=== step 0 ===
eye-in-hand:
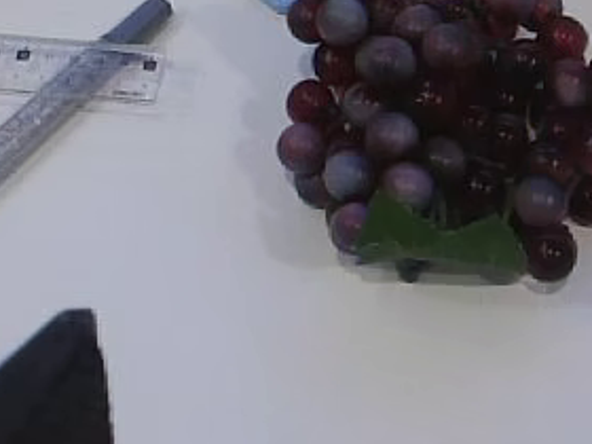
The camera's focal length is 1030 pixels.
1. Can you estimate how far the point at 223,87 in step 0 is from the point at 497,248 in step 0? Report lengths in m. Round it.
0.14m
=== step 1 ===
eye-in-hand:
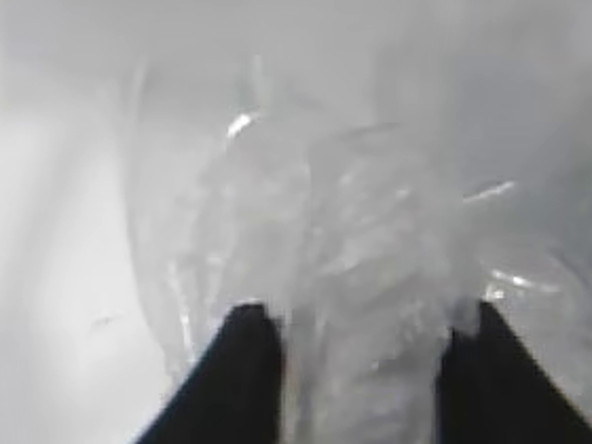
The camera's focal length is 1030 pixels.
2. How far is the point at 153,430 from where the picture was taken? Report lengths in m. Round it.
0.09m
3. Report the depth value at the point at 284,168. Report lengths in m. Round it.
0.16m
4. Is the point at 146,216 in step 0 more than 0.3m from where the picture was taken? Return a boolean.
true
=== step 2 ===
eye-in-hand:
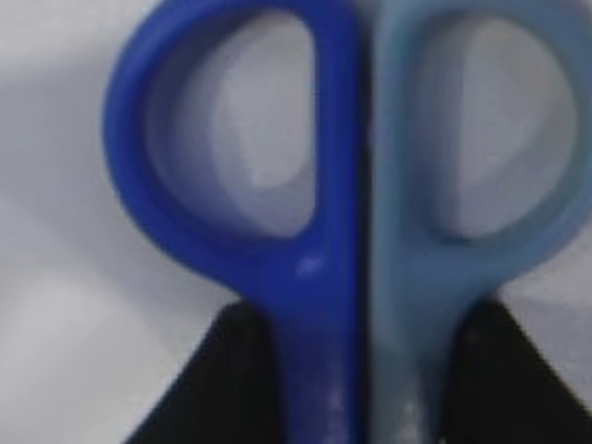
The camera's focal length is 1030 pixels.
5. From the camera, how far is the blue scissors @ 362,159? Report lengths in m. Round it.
0.11m
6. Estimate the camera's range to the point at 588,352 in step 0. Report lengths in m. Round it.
0.36m
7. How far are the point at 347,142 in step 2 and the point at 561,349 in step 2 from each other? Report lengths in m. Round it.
0.04m
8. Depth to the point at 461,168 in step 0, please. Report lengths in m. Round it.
0.36m
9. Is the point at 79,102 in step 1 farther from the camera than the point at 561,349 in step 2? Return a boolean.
true
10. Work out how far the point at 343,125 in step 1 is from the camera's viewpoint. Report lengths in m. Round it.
0.16m
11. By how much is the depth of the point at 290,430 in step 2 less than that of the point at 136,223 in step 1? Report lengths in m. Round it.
0.04m
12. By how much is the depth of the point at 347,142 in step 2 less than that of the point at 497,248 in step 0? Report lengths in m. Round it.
0.24m
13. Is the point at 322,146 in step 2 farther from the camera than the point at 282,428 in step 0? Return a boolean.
false
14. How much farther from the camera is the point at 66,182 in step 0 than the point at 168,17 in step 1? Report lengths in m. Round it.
0.25m
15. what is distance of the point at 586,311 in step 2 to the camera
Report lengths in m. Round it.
0.12m
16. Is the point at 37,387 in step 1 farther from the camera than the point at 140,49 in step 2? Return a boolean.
true
